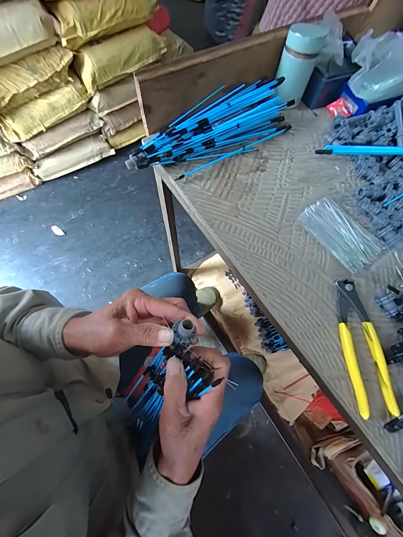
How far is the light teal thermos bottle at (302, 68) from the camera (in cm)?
45.5
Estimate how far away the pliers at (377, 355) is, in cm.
30.6
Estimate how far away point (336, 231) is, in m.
0.378
